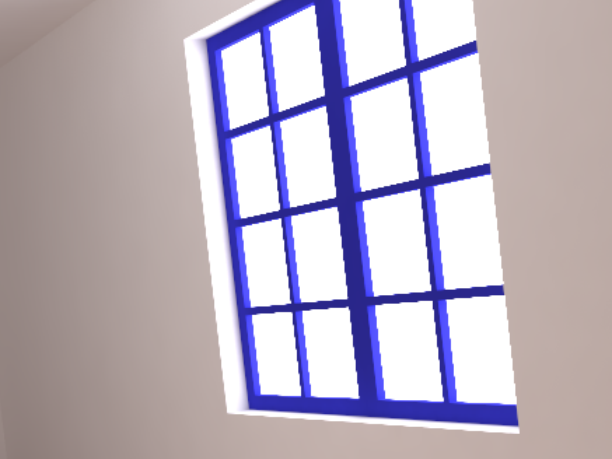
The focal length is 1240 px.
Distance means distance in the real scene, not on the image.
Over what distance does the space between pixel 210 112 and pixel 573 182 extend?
82.2 inches

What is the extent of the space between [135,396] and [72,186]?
110 cm

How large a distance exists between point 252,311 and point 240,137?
2.26 ft

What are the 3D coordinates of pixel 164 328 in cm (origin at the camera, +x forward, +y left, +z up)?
(515, 59, -41)

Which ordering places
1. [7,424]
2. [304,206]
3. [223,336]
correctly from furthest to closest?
[7,424] → [223,336] → [304,206]

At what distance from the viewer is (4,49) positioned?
6.27 metres

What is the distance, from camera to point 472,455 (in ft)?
11.2

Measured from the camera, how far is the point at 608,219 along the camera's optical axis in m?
2.92

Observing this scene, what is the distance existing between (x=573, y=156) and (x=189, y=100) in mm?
2101

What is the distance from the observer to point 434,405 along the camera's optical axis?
3721 mm

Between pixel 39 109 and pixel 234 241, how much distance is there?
6.29 ft

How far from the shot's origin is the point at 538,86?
3094 millimetres

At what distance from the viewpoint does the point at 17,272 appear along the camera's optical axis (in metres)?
6.78

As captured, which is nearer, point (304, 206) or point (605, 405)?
point (605, 405)

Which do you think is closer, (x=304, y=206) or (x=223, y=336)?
(x=304, y=206)

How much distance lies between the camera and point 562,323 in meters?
3.07

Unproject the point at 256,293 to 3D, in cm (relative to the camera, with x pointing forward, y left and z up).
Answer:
(483, 19, -25)

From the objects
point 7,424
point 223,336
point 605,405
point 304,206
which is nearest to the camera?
point 605,405

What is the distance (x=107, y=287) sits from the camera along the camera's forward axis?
567 cm

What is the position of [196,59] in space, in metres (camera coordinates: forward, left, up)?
(4.79, 0.42, 0.64)

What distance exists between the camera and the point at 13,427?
710 centimetres

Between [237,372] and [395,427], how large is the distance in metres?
1.15
